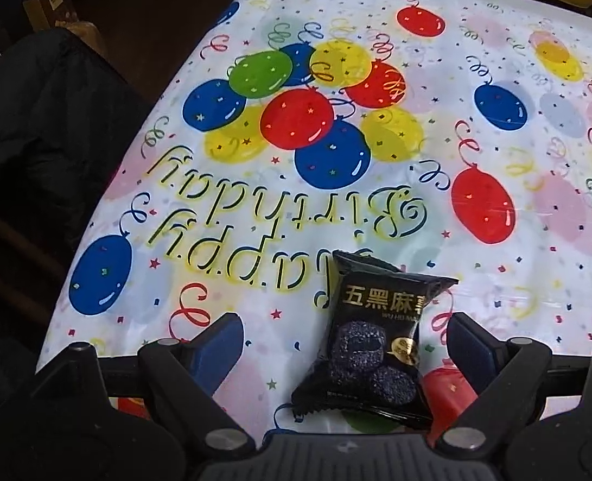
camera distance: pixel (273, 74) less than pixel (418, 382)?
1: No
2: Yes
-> 1: No
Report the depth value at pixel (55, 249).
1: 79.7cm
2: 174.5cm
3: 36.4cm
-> 3: 36.4cm
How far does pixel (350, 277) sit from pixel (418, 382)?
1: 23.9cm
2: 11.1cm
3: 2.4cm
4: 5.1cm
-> 4: 5.1cm
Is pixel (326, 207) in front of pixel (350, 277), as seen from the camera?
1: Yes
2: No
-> 2: No
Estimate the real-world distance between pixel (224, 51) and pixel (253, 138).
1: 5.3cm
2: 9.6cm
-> 2: 9.6cm
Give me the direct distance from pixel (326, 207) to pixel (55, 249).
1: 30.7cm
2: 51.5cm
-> 1: 30.7cm
